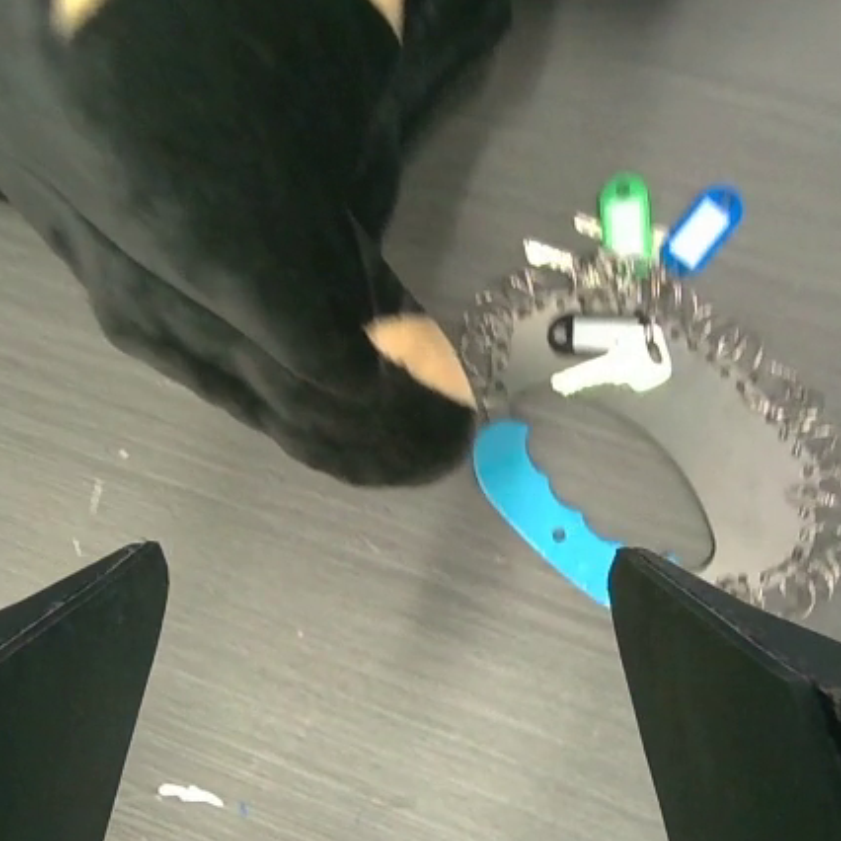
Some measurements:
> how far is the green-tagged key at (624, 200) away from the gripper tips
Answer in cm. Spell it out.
Twenty-eight centimetres
